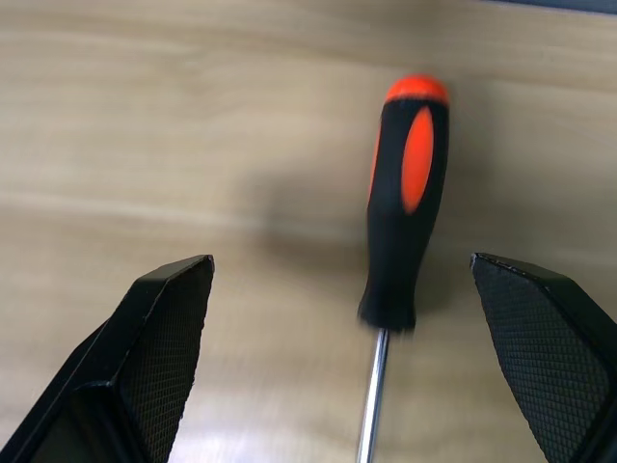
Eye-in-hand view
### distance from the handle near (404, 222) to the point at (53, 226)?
12.7 centimeters

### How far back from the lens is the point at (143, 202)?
14.1 centimeters

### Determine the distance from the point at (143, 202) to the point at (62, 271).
3.8 centimeters

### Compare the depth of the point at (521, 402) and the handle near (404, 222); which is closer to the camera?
The point at (521, 402)

